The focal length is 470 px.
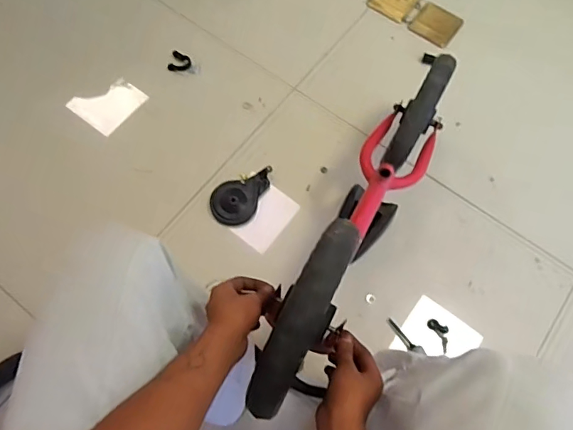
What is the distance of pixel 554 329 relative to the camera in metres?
0.99

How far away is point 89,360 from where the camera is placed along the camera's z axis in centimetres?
41.6

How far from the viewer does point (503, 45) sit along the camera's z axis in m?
1.25

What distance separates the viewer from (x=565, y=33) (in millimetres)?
1283

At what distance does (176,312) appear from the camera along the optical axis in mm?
525

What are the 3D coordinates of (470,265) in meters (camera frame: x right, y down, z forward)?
(0.405, 0.110, 1.034)

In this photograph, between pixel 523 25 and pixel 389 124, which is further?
pixel 523 25

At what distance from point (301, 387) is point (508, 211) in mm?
623

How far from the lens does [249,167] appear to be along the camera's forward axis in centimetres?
111.1

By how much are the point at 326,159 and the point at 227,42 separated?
422 mm

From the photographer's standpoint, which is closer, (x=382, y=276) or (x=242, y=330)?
(x=242, y=330)

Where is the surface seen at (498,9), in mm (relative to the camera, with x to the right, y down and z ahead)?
(601, -581, 1333)

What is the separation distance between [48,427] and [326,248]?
30.6 centimetres

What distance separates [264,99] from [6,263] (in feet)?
3.95

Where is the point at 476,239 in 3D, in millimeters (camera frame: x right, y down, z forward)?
(430, 56, 1065)

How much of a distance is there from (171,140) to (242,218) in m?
0.27

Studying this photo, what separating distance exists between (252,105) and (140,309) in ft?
2.68

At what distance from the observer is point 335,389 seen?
0.53 meters

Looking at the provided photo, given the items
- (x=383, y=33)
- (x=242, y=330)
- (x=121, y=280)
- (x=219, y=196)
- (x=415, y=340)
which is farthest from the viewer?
(x=383, y=33)

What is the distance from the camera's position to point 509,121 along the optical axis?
1.17m

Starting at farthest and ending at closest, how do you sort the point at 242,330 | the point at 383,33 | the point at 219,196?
1. the point at 383,33
2. the point at 219,196
3. the point at 242,330

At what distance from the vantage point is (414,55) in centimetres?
122.3
